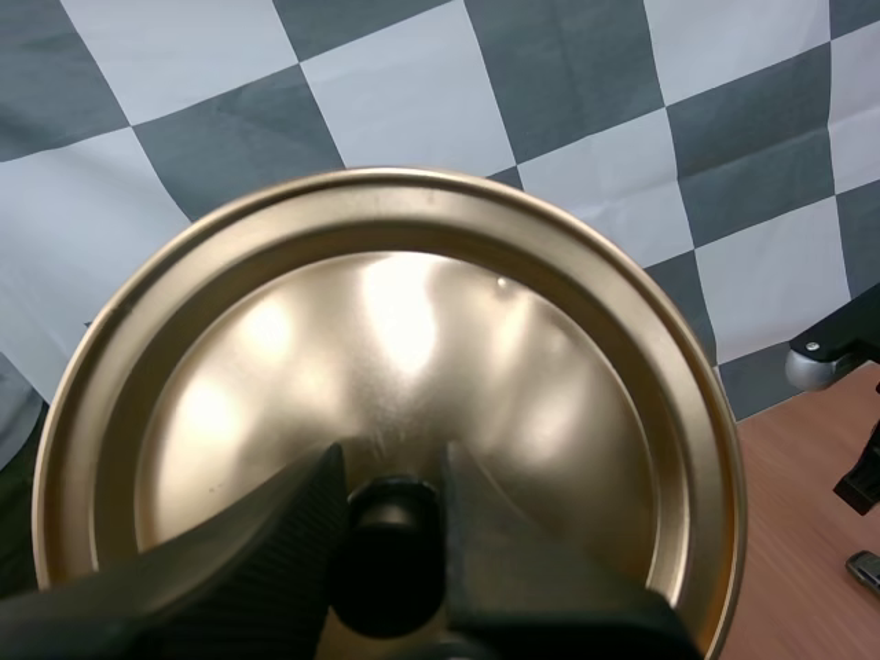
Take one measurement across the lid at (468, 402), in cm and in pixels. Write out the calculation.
Actual size ~ 17.5 cm
Opposite edges: (72, 362), (734, 429)
Size in pixels = sqrt((734 - 72)**2 + (429 - 362)**2) = 665 px
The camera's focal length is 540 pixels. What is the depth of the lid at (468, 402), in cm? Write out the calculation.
Distance = focal length * actual size / size in pixels = 540 * 17.5 / 665 = 14.2 cm
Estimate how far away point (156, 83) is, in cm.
46.0
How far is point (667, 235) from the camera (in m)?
0.575
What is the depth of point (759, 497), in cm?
56.4
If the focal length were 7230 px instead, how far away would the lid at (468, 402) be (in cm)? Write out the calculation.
Distance = focal length * actual size / size in pixels = 7230 * 17.5 / 665 = 190.3 cm
